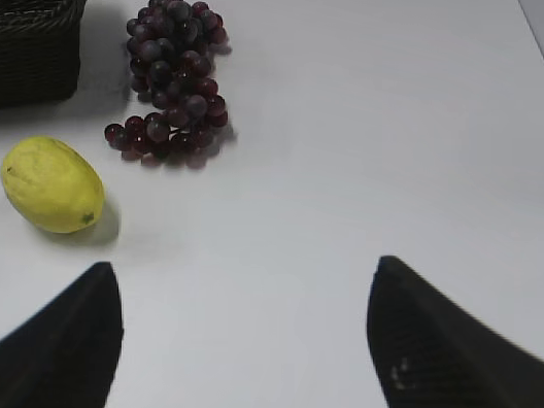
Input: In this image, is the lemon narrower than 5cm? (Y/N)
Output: N
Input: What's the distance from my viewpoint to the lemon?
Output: 36.3cm from the camera.
